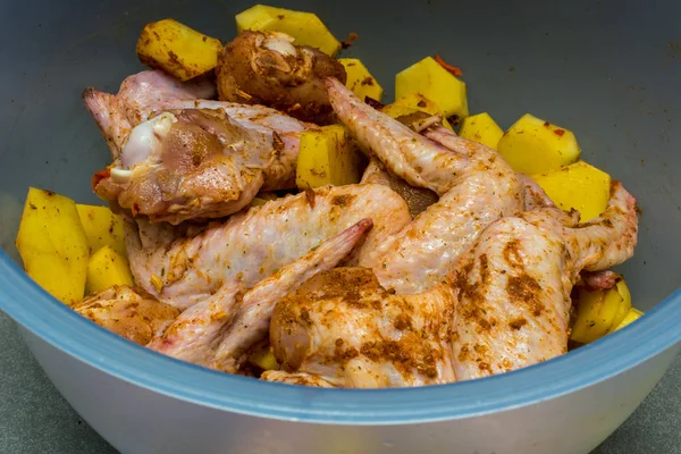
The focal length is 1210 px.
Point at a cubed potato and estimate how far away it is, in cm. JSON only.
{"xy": [53, 244], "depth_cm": 59.5}
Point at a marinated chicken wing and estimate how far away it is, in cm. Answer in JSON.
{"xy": [457, 310], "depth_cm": 52.0}
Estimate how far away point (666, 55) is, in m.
0.622
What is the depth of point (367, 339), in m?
0.496
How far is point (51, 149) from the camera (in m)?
0.637
